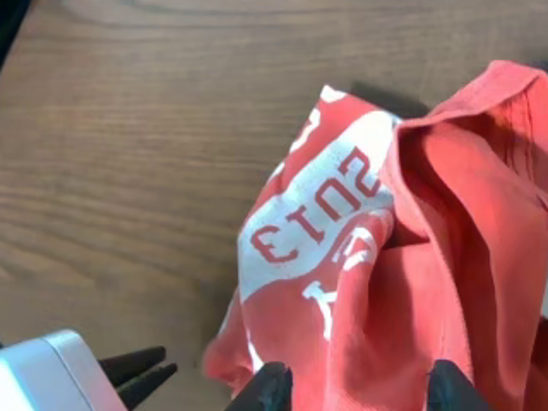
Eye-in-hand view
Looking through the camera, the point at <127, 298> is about 373mm away.
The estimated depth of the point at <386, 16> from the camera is 342mm.
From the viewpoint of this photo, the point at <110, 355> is 365mm away.
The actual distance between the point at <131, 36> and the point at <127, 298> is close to 215mm.
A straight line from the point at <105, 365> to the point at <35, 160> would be 283mm long.
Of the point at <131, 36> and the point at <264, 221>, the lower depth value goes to the point at <264, 221>.
